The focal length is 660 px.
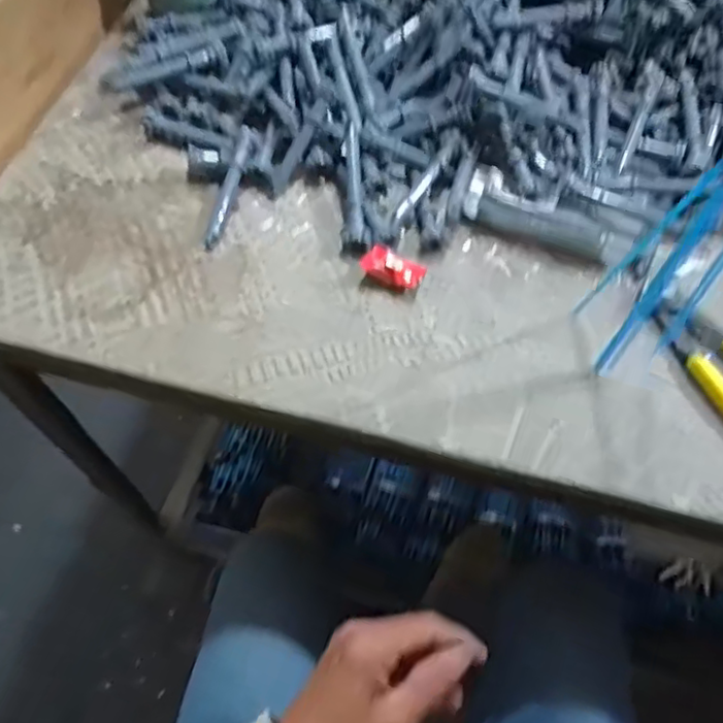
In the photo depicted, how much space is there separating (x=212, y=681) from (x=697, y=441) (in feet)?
1.42

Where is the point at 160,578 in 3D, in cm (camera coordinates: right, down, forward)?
(-32.0, 34.4, 107.2)

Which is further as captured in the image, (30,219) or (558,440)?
(30,219)

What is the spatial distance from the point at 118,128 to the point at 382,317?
27.1cm

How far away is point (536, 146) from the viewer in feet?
1.58

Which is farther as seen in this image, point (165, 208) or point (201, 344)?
point (165, 208)

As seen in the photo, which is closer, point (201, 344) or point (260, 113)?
point (201, 344)

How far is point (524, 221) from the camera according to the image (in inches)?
18.96

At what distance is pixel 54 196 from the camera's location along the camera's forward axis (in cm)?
48.8

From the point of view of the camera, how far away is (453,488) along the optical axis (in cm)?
108.2

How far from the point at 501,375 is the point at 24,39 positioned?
0.41 metres

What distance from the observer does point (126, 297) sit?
0.45 meters

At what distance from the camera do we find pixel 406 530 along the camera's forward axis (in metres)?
1.04

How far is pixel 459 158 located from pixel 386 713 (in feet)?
1.23

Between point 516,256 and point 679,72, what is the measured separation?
213mm

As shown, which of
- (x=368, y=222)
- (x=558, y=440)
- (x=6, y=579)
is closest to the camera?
(x=558, y=440)

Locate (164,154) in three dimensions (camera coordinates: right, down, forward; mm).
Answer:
(-154, -163, 516)

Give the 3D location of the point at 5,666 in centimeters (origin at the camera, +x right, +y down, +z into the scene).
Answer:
(-53.1, 45.5, 101.7)

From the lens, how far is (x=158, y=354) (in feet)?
1.41

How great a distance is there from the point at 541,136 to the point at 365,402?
0.802 ft

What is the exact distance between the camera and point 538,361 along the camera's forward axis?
438 mm

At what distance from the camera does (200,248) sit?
0.47m

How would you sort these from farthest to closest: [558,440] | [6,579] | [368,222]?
[6,579], [368,222], [558,440]
